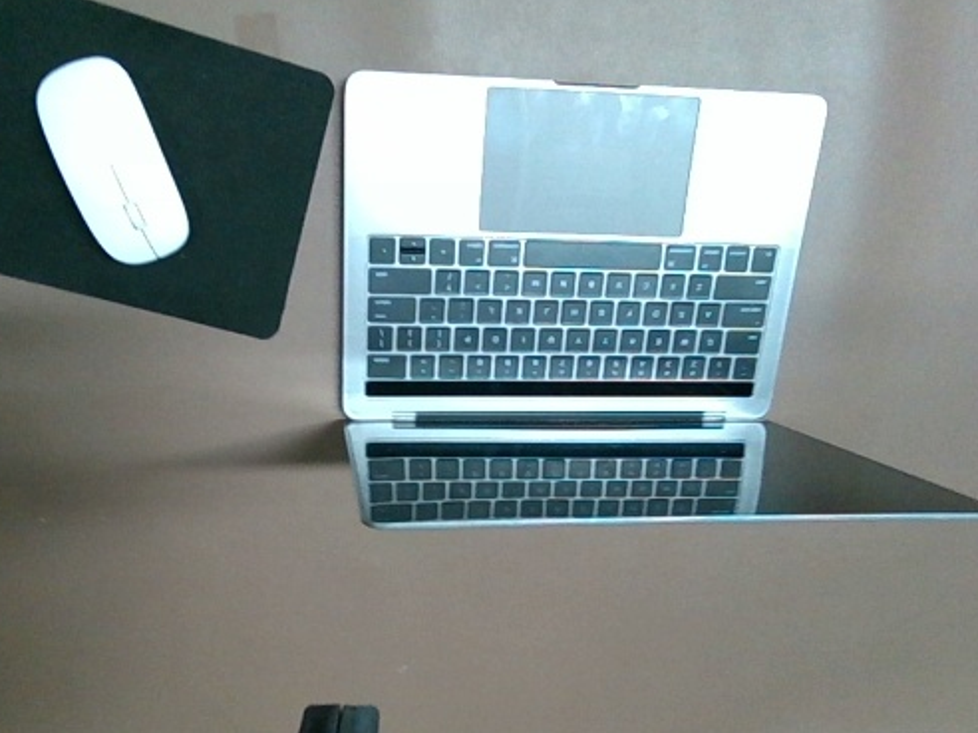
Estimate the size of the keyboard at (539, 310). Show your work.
Actual size ≈ 27.1 cm
Opposite edges: (368, 310), (766, 310)
Size in pixels = 766 - 368 = 398 px
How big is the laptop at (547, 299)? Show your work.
Actual size ≈ 30.1 cm
Opposite edges: (345, 298), (788, 302)
Size in pixels = √((788 - 345)² + (302 - 298)²) = 443 px
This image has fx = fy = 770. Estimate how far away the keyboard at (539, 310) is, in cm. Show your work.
Distance = focal length · actual size / size in pixels = 770 · 27.1 / 398 = 52.4 cm
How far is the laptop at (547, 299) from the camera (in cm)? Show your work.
Distance = focal length · actual size / size in pixels = 770 · 30.1 / 443 = 52.3 cm
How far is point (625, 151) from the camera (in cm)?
47.6
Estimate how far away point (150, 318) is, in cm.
48.2
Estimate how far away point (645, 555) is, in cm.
57.8
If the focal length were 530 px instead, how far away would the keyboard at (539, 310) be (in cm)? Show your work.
Distance = focal length · actual size / size in pixels = 530 · 27.1 / 398 = 36.1 cm
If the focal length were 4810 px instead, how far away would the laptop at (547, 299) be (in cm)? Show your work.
Distance = focal length · actual size / size in pixels = 4810 · 30.1 / 443 = 326.8 cm
